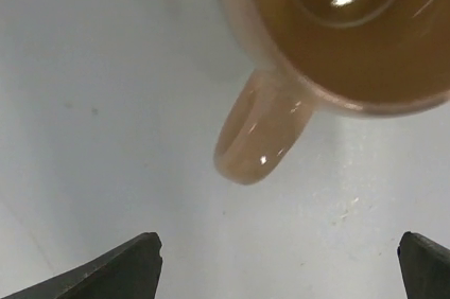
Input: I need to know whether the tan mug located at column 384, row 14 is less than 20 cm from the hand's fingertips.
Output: yes
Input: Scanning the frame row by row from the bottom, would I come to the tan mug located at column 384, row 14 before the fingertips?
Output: no
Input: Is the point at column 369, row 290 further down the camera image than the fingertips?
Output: yes
